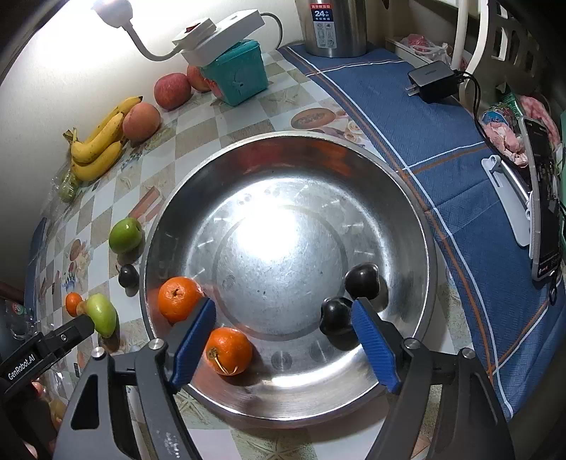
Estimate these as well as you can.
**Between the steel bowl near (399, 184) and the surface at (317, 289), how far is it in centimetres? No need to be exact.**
10 centimetres

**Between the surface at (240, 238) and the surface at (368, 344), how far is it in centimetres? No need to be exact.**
14 centimetres

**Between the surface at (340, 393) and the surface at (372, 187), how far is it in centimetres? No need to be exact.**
15 centimetres

